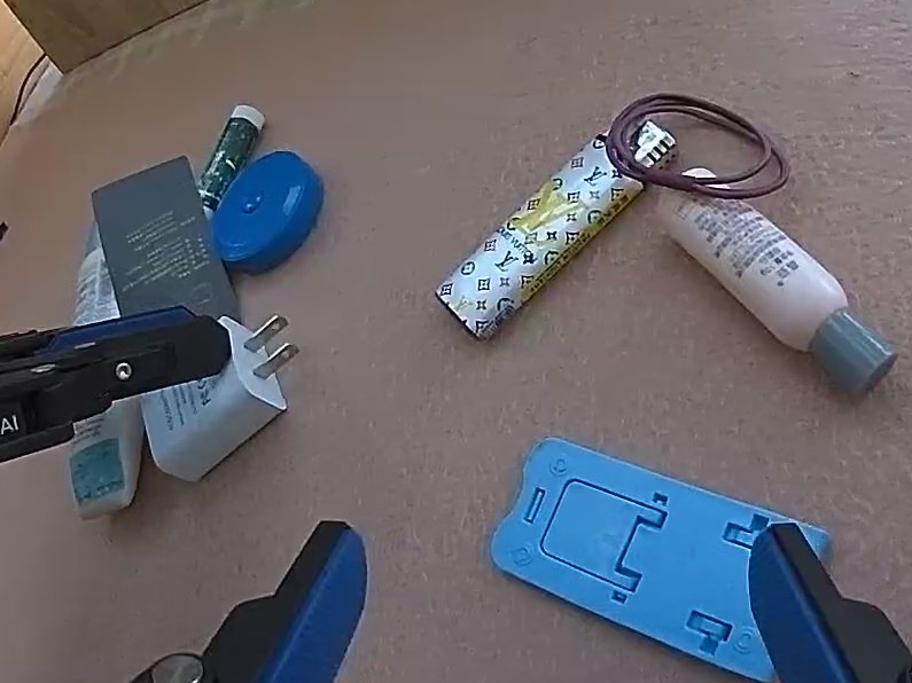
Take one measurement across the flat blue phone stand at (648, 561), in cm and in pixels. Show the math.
True size ≈ 3.7 cm
Opposite edges: (624, 627), (678, 481)
Size in pixels = sqrt((678 - 624)^2 + (627 - 481)^2) = 156 px
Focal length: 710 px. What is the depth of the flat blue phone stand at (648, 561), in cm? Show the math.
Depth = focal length * true size / size in pixels = 710 * 3.7 / 156 = 16.8 cm
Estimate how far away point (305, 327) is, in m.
0.234
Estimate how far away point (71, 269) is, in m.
0.323
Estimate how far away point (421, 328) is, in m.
0.215
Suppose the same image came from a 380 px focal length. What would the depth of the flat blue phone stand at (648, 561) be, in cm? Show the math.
Depth = focal length * true size / size in pixels = 380 * 3.7 / 156 = 9.0 cm
